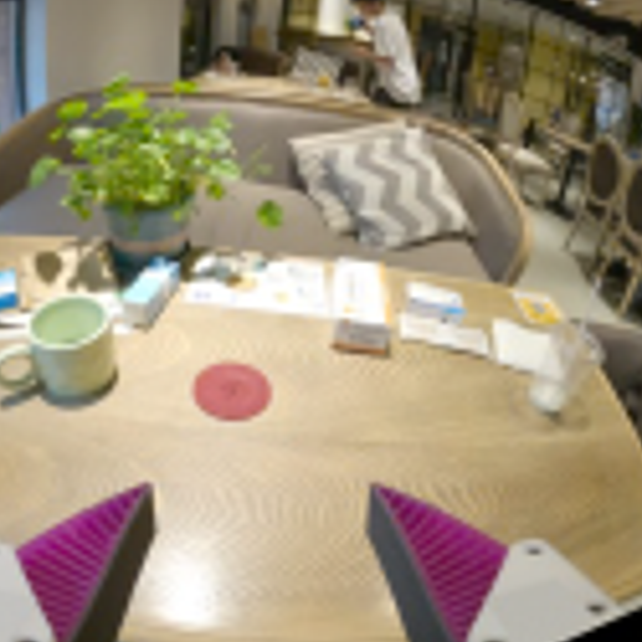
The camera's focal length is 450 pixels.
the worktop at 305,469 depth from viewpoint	17.3 in
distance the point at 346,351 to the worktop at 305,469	8.0 in
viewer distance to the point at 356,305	23.7 in
